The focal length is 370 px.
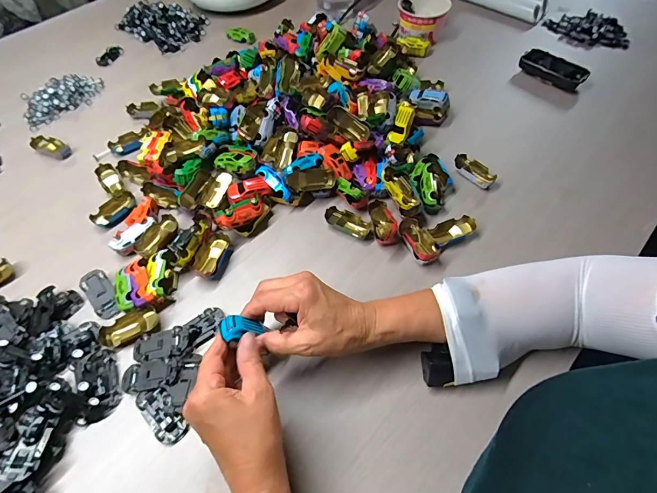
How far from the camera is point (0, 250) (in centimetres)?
49.8

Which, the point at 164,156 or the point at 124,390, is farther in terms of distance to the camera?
the point at 164,156

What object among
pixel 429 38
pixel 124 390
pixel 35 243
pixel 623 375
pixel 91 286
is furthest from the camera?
pixel 429 38

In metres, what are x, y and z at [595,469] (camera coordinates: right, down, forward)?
(0.145, 0.121, 0.207)

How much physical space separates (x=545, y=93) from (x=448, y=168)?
0.249 metres

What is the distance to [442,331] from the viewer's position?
0.366 meters

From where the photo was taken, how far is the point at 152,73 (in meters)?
0.736

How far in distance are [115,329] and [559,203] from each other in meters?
0.594

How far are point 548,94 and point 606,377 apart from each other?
53.8 cm

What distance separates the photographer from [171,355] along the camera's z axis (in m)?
0.401

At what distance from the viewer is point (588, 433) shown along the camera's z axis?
22.5cm

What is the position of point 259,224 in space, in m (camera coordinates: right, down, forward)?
(-0.096, -0.031, 0.514)

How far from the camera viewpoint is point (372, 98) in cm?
57.9

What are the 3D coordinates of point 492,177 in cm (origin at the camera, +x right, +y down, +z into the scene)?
(23.2, -9.7, 53.5)

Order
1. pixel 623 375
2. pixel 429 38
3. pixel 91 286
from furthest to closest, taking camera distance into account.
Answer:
pixel 429 38
pixel 91 286
pixel 623 375

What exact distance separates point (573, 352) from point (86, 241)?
0.602 m

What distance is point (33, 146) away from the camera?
0.597 metres

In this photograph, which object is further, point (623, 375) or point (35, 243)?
point (35, 243)

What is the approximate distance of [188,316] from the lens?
440 millimetres

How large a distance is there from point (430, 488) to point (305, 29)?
698 mm

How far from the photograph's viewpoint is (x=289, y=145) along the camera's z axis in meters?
0.556

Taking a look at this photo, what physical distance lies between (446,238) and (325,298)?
0.731 ft
